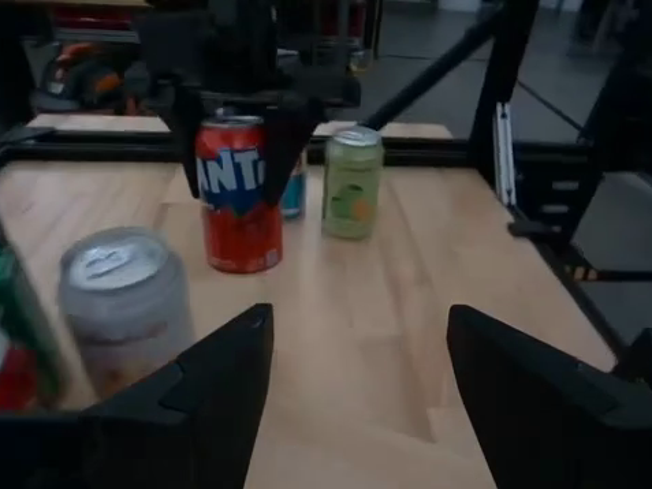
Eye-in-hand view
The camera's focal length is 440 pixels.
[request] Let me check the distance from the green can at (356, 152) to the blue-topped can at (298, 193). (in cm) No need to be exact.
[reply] ~11 centimeters
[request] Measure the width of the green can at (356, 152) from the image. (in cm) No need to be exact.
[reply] ~6 centimeters
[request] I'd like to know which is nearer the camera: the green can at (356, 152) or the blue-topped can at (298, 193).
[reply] the green can
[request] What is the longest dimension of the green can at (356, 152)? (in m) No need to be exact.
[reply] ~0.13 meters
